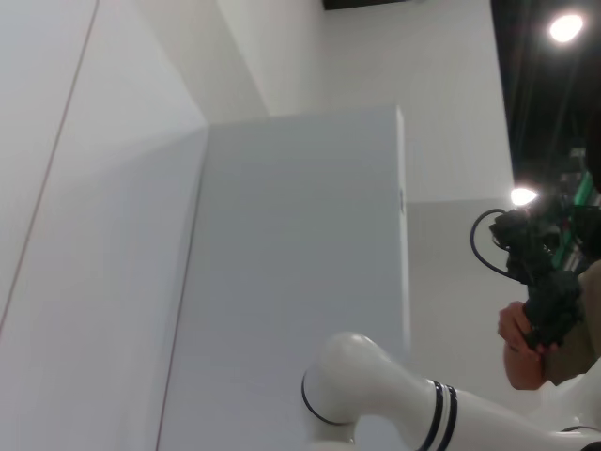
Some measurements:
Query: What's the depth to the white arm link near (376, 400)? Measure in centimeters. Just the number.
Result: 57.0
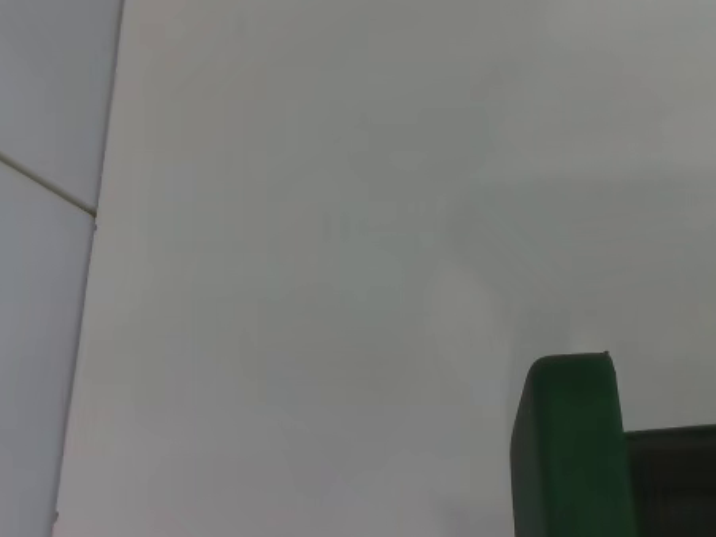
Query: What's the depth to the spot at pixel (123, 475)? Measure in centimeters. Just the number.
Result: 46.0
